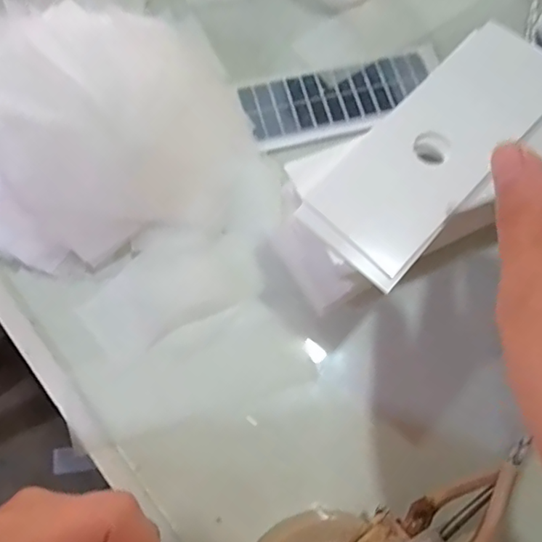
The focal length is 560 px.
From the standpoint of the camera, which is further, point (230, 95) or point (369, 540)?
point (230, 95)

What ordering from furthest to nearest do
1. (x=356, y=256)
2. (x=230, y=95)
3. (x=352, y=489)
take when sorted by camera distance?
(x=230, y=95), (x=352, y=489), (x=356, y=256)

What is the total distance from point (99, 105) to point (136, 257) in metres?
0.083

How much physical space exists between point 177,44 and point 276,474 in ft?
0.836

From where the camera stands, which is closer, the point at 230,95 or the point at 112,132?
the point at 112,132

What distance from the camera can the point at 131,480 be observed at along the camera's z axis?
29.2 cm

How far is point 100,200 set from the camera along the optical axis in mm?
303

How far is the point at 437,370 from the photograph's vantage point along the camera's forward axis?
316 mm

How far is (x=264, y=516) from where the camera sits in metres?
0.286

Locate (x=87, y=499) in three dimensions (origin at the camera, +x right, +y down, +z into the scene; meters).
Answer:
(-0.069, 0.086, 0.209)

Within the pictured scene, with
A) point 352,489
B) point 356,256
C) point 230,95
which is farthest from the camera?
point 230,95

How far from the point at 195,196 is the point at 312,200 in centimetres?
10.2

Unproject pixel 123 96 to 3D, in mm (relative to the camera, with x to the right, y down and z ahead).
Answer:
(-80, -94, 299)

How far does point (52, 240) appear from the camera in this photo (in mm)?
308

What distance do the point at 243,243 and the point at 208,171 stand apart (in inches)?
1.85

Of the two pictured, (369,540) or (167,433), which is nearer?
(369,540)

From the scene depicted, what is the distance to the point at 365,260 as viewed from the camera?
0.771ft

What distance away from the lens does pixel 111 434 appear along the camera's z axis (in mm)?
296

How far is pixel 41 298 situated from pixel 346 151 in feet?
0.618

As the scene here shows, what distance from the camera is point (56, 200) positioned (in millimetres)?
298

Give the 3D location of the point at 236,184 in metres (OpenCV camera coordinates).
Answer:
(-0.021, -0.052, 0.333)

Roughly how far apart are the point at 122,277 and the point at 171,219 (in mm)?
43

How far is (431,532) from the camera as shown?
0.821 feet
